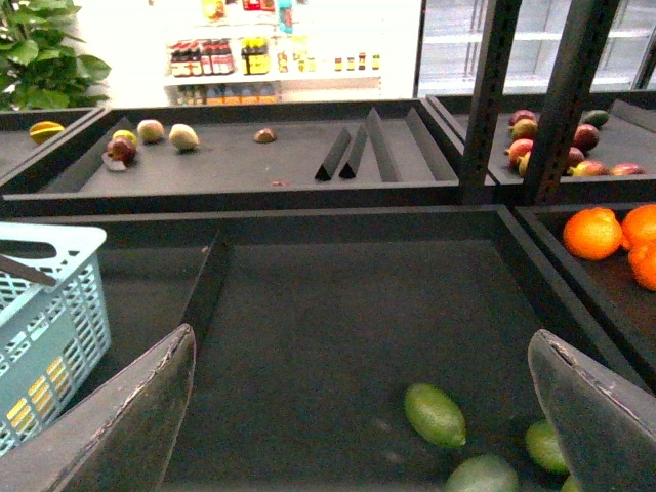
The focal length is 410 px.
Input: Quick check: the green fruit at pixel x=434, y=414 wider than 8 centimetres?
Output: No
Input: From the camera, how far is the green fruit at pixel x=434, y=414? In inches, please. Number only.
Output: 19
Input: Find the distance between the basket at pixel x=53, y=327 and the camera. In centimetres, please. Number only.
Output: 48
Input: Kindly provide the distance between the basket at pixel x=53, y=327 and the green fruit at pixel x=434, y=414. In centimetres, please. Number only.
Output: 46
